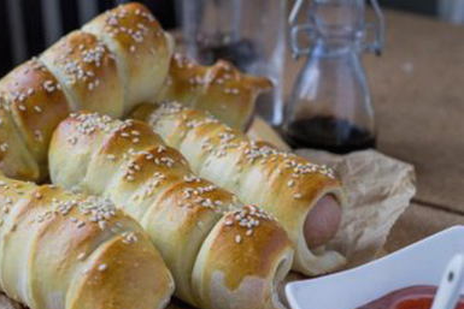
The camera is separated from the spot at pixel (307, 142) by 28.7 in.
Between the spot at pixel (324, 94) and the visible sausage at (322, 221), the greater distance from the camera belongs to the spot at pixel (324, 94).
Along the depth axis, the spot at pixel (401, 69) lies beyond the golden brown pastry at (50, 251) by 11.3 in.
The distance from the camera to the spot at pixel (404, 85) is 33.1 in.
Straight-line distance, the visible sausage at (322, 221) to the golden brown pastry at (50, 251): 4.6 in.
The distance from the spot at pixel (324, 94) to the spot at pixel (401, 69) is 6.0 in.
